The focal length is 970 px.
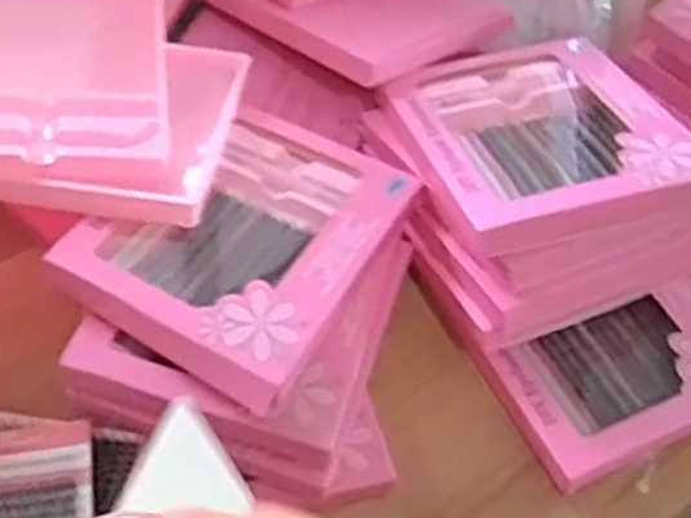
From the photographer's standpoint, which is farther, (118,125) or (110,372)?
(118,125)

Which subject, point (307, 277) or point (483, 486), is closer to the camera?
point (307, 277)

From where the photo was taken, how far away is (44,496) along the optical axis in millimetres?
462

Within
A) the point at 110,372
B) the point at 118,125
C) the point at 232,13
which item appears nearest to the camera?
the point at 110,372

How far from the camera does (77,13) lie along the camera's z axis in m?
0.570

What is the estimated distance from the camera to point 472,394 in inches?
21.94

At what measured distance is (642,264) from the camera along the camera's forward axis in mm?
548

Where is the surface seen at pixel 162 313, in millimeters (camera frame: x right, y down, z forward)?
(-89, 26, 467)

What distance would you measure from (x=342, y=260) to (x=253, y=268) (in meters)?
0.050

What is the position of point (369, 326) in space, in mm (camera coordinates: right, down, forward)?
(12, 35, 506)

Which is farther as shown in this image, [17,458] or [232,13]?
[232,13]

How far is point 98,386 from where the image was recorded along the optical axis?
1.566 feet

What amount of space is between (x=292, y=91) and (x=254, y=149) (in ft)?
0.323

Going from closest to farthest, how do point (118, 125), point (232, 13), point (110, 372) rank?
point (110, 372), point (118, 125), point (232, 13)

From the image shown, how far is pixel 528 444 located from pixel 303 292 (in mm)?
155

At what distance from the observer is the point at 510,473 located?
1.773ft

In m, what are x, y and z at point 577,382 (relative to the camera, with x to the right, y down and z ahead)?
(0.129, 0.069, 0.556)

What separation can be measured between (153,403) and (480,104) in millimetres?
259

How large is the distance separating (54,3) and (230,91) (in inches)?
4.87

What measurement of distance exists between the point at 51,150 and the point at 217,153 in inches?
3.62

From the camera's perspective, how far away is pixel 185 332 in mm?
462

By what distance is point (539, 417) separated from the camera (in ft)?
1.729

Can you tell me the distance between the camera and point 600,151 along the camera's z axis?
1.732 feet
